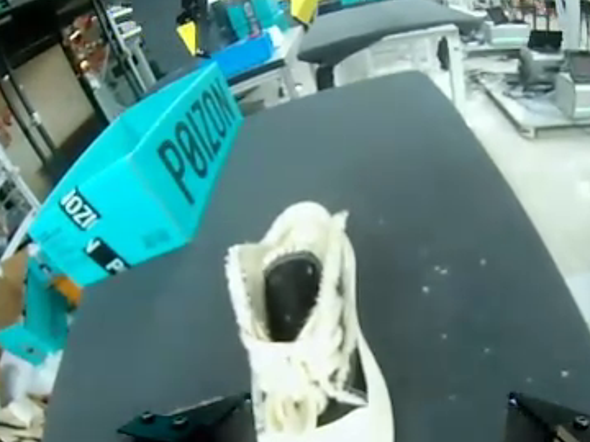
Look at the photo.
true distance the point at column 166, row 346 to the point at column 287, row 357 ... 230 mm.
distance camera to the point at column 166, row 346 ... 356 mm.
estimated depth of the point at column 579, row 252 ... 914 mm.
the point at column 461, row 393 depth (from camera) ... 201 mm.
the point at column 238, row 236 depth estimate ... 442 mm.
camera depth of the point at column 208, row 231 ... 479 mm.
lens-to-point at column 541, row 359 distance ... 190 mm.
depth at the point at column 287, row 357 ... 186 mm.
